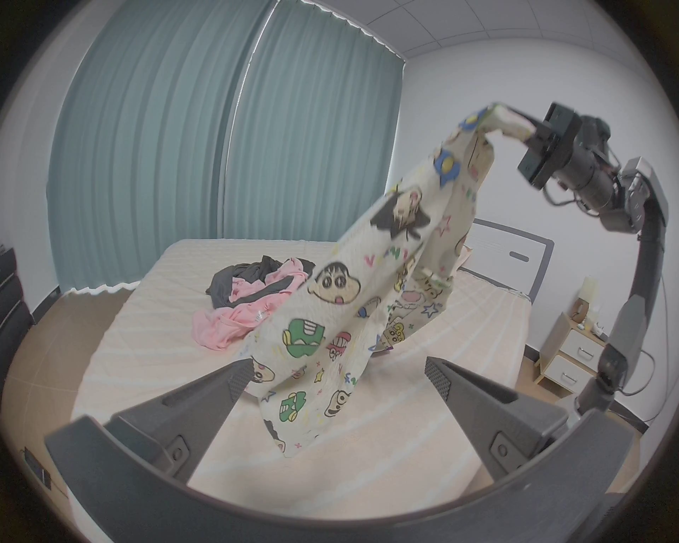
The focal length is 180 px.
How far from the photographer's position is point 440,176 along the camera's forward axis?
5.39 inches

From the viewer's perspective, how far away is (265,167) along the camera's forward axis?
127.6 cm

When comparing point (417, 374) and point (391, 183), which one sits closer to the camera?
point (417, 374)

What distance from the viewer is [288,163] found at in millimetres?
1363

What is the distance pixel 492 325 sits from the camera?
0.56 m

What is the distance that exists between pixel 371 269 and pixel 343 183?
5.922 ft

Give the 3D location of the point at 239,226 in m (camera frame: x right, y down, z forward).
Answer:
(-0.795, -0.364, 1.334)

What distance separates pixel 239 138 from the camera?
1.07 meters

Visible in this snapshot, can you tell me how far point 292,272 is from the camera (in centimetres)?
51.6

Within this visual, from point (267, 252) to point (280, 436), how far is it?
0.88 metres

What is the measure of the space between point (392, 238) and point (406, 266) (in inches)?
1.35

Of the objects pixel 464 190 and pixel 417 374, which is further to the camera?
pixel 417 374

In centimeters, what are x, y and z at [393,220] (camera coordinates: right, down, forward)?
(4.6, -4.3, 14.9)

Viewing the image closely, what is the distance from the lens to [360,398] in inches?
10.69

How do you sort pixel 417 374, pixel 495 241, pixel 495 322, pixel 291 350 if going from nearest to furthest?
1. pixel 291 350
2. pixel 417 374
3. pixel 495 322
4. pixel 495 241

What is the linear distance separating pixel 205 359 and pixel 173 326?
0.471ft

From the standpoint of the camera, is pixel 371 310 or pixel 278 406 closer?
pixel 371 310

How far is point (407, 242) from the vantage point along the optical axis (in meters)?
0.16

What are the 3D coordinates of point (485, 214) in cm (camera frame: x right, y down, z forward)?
(116.2, -45.3, 117.1)

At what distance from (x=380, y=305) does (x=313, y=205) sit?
1614 mm

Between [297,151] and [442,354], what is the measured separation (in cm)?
167.0

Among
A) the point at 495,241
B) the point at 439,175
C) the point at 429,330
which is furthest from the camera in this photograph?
the point at 495,241

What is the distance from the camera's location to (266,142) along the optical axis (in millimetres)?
1196
